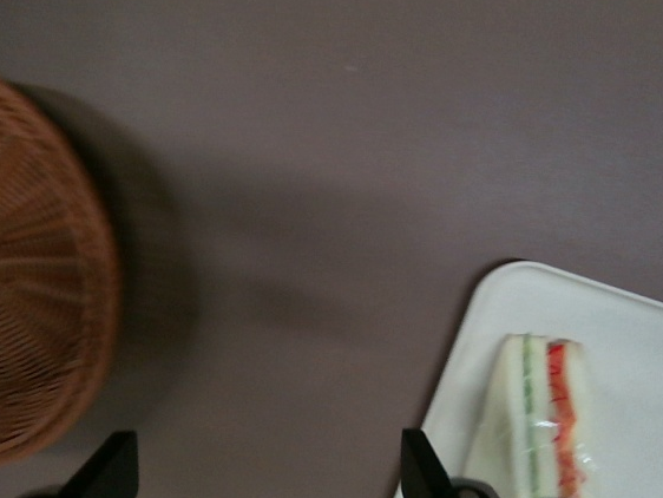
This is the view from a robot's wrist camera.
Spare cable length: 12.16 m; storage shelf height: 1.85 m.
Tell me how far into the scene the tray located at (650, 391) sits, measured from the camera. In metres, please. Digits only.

0.31

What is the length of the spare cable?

The spare cable is 12.16 m long.

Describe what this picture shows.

A gripper's dark fingertips are over a grey-brown surface with part of a round wicker basket on the left and a wrapped sandwich on a white tray at the lower right.

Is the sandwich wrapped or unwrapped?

The sandwich is wrapped in clear plastic.

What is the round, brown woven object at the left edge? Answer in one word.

Basket

